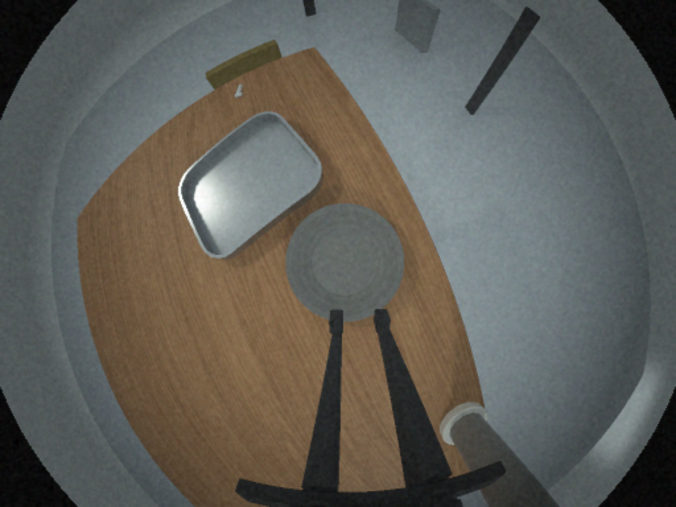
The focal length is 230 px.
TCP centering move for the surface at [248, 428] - Left 180 mm / down 303 mm
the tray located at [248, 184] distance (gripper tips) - 286 mm
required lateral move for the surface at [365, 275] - Right
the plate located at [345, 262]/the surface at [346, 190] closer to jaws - The plate located at [345, 262]
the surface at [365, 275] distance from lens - 312 mm
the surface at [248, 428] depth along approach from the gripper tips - 68 mm
